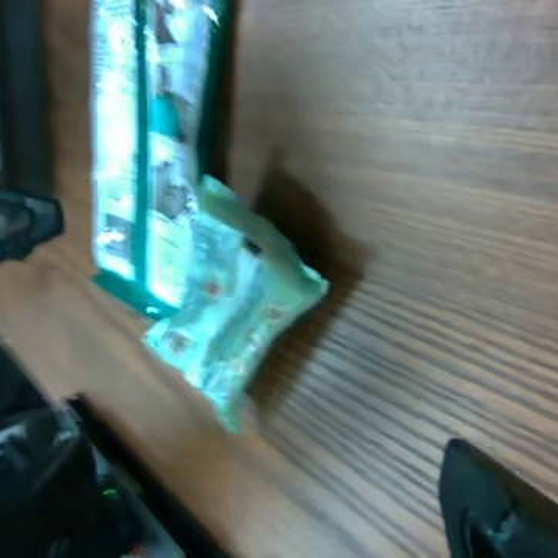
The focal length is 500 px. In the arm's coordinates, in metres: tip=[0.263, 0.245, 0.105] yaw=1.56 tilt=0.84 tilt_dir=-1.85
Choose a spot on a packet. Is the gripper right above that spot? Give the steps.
Packet: at (242, 303)
Spot straight below the gripper: (517, 329)
Gap right in the image ≈ -0.116 m
Gap up in the image ≈ -0.011 m (as if seen from straight overhead; perspective puts the point's pixel above the landing spot)
Image right, in the arm's axes = (cos(yaw), sin(yaw)) = (cos(1.56), sin(1.56)) = (0.011, 1.000)
Image up, in the arm's axes = (-sin(yaw), cos(yaw)) = (-1.000, 0.011)
Move = gap right × image right + gap up × image up = -0.116 × (0.011, 1.000) + (-0.011) × (-1.000, 0.011) = (0.010, -0.116) m
New position = tip + move = (0.263, 0.245) + (0.010, -0.116) = (0.273, 0.129) m
Length of the move = √(0.010² + (-0.116)²) = 0.116 m
Lined up (within 0.02 m)? 0.116 ≥ 0.02, so no
